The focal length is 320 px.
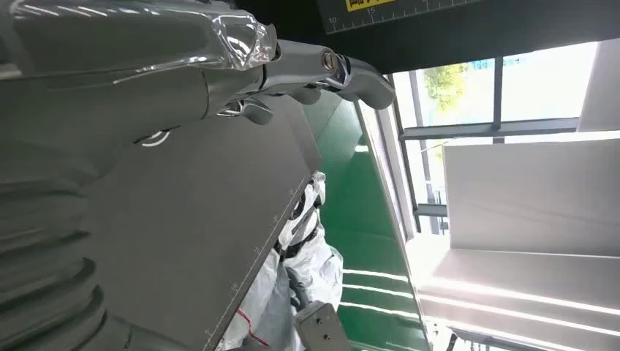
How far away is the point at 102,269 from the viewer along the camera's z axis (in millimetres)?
220

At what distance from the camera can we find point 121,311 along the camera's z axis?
230 millimetres

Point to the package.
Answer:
(307, 249)

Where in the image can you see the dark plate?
(205, 220)
